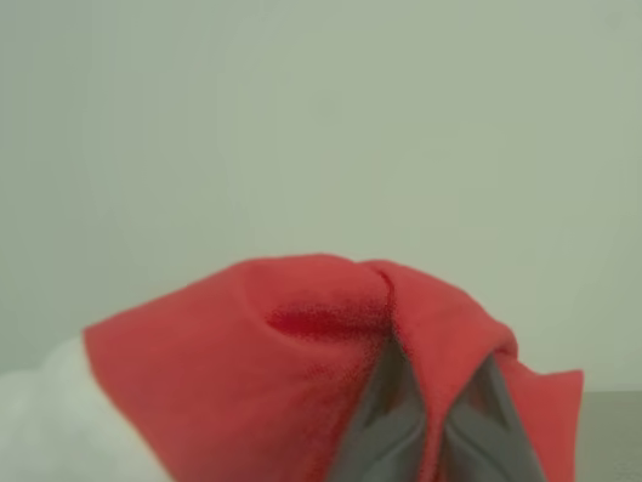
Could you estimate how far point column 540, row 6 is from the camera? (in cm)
55.9

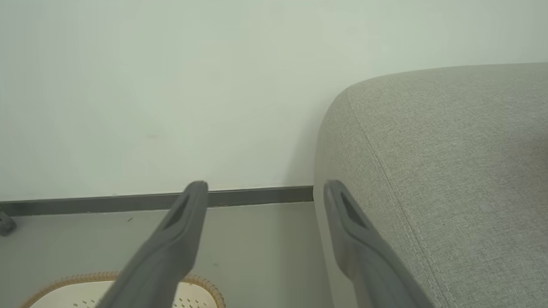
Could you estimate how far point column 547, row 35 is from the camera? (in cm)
45.8

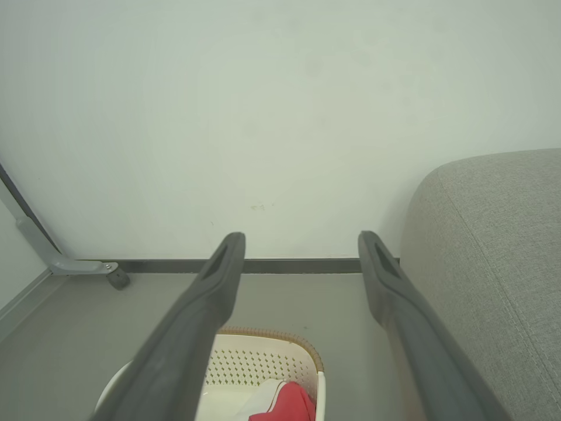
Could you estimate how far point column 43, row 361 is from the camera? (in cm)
68.2

